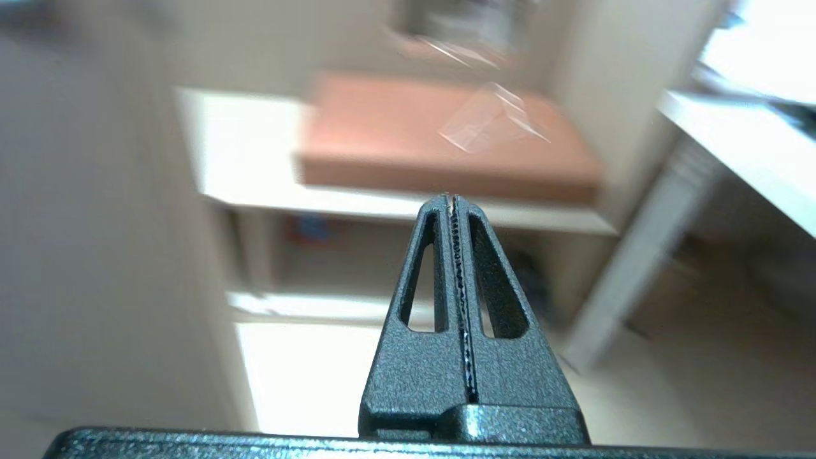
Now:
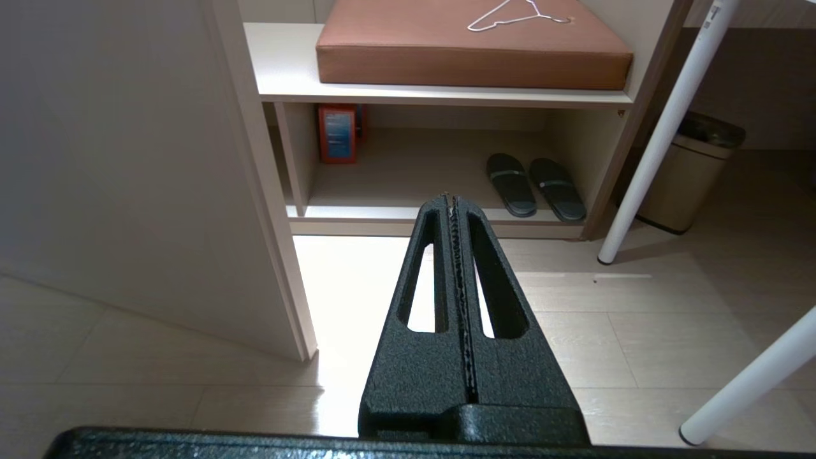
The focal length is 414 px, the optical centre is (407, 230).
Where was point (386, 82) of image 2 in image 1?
[367, 185]
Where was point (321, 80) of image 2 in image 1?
[303, 181]
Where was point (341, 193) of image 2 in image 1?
[310, 273]
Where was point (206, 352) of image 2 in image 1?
out of view
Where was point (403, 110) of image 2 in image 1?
hidden
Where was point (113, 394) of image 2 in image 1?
out of view
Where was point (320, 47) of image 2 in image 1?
[303, 150]
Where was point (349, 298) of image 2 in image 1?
[314, 399]
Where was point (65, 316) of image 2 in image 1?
out of view
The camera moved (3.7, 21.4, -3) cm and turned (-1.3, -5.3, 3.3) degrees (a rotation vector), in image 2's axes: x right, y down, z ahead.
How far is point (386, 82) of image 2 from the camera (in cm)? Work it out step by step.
In image 1: (367, 185)
Lens distortion: small
Without the rotation = (367, 185) rotated by (1.3, 5.3, -3.3) degrees = (403, 177)
Disparity in y = 177 - 82 = 95 px
Pixels from centre = 177 - 230 = -53 px
Depth = (focal length × move down - pixels from centre × move ahead) / disparity = (414 × 21.4 - (-53) × (-3)) / 95 = (8859.6 - 159) / 95 = 8700.6 / 95 = 91.6 cm
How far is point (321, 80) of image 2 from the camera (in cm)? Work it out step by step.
In image 1: (303, 181)
Lens distortion: small
Without the rotation = (303, 181) rotated by (1.3, 5.3, -3.3) degrees = (340, 177)
Disparity in y = 177 - 80 = 97 px
Pixels from centre = 177 - 230 = -53 px
Depth = (focal length × move down - pixels from centre × move ahead) / disparity = (414 × 21.4 - (-53) × (-3)) / 97 = (8859.6 - 159) / 97 = 8700.6 / 97 = 89.7 cm
